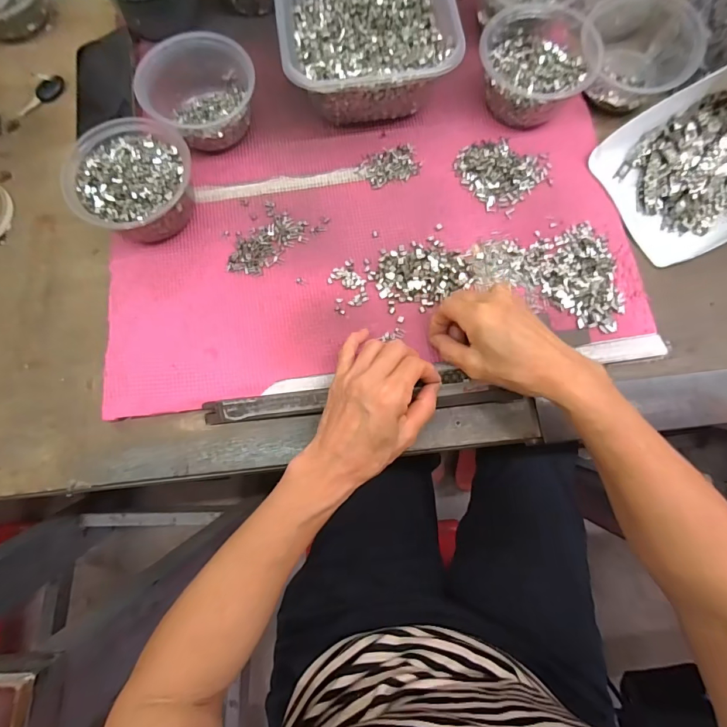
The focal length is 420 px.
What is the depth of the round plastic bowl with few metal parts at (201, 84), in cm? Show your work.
Edges: (132, 89), (254, 89)
Real span: about 12.6 cm
Apparent span = 254 - 132 = 122 px
Distance = focal length * real span / apparent span = 420 * 12.6 / 122 = 43.4 cm
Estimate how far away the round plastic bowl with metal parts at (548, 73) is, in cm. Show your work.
Edges: (479, 57), (603, 57)
Real span: about 13.0 cm
Apparent span = 603 - 479 = 124 px
Distance = focal length * real span / apparent span = 420 * 13.0 / 124 = 44.0 cm
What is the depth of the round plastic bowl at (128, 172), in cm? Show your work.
Edges: (61, 180), (191, 180)
Real span: about 12.9 cm
Apparent span = 191 - 61 = 130 px
Distance = focal length * real span / apparent span = 420 * 12.9 / 130 = 41.7 cm
